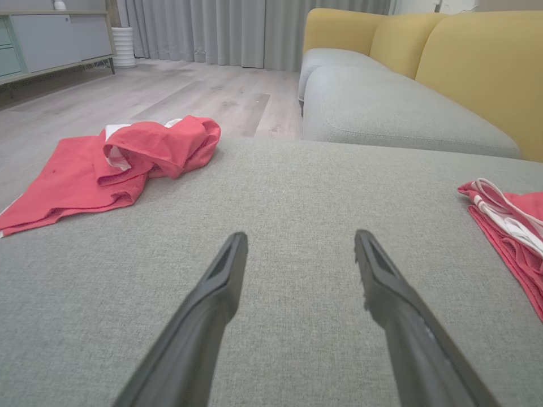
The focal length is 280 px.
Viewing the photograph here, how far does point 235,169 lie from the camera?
37.1cm

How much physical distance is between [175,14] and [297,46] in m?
1.49

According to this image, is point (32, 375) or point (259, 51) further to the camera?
point (259, 51)

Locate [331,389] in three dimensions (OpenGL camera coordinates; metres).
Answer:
(0.037, -0.116, -0.162)

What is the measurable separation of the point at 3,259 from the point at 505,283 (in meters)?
0.43

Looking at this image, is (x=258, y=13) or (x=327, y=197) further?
(x=258, y=13)

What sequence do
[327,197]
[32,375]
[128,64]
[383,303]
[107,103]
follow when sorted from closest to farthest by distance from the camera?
[383,303] < [32,375] < [327,197] < [107,103] < [128,64]

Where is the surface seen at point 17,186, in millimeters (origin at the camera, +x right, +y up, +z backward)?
(-906, 61, -1043)

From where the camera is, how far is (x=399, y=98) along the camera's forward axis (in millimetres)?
867

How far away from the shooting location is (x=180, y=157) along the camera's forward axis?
34.1cm

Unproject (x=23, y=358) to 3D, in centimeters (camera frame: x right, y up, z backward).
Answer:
(-15.9, -9.9, -17.9)

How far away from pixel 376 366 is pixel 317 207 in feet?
0.54

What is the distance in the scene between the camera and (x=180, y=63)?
354.0 centimetres

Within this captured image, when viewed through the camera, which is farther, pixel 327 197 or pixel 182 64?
pixel 182 64

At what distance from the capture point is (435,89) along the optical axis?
1.27 m

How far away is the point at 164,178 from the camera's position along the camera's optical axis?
0.35 m

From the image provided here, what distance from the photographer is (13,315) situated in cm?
20.2

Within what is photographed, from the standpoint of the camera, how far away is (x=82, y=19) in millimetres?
2254

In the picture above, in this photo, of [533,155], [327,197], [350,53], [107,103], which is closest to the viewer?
[327,197]

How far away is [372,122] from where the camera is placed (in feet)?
2.29

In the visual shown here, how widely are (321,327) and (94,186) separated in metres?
0.29

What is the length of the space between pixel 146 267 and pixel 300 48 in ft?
12.62

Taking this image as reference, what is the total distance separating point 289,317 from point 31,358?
16.8 cm
